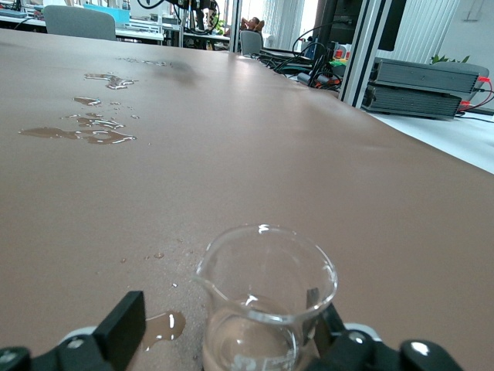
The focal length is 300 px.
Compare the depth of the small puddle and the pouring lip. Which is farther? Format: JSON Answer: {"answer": "pouring lip"}
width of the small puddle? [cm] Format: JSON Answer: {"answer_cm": 1.4}
